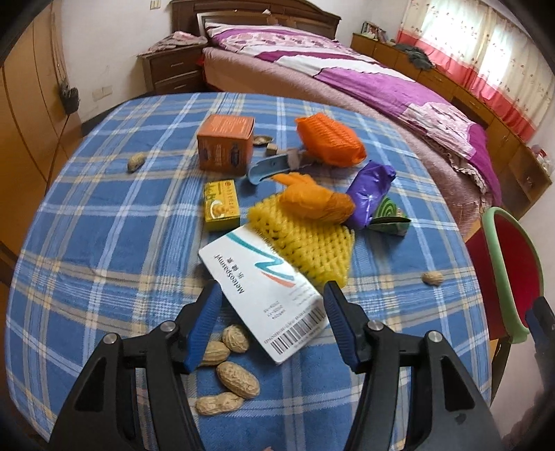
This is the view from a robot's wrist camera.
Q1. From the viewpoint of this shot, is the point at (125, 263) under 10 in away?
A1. Yes

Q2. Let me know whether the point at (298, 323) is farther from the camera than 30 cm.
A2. No

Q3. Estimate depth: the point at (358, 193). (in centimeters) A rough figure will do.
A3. About 18 cm

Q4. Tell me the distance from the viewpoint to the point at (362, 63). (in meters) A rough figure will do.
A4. About 1.19 m

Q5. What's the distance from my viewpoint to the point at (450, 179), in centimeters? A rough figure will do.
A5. About 50 cm

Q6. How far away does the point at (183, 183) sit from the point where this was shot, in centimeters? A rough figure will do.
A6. About 19 cm

